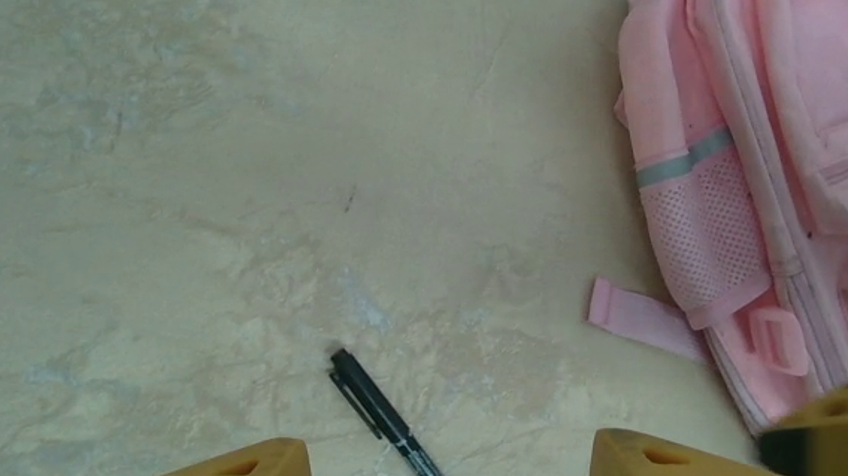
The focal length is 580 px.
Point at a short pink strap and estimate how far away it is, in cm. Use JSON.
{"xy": [630, 315], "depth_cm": 31.8}
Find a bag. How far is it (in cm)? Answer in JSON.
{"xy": [769, 108], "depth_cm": 29.4}
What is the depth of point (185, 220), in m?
0.24
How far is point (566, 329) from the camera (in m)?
0.30
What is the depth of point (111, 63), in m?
0.24
